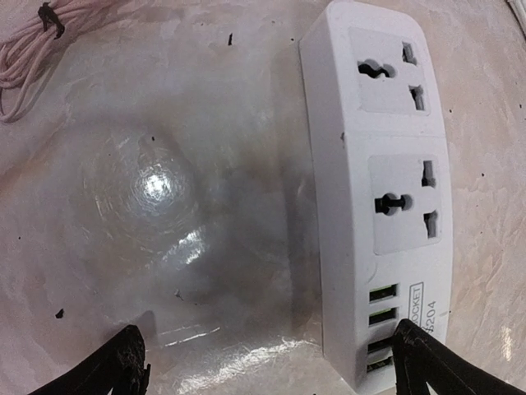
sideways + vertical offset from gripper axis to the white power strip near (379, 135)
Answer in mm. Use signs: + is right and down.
[39, -65]

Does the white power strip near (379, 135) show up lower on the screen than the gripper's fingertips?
no

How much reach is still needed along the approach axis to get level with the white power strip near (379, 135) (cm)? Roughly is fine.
3

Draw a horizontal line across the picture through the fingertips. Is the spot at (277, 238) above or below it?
above

